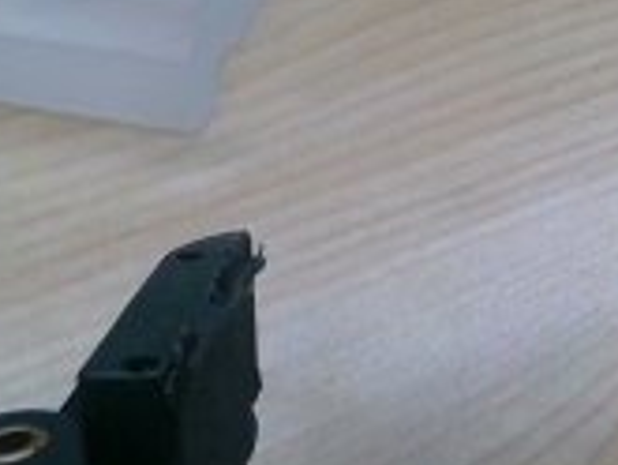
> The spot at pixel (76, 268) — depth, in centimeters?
15.5
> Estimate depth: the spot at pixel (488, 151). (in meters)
0.169
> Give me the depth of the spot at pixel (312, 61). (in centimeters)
18.6
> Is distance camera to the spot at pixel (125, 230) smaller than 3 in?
No.
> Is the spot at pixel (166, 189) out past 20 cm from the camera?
No.
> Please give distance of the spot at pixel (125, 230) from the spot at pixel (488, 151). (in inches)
3.0
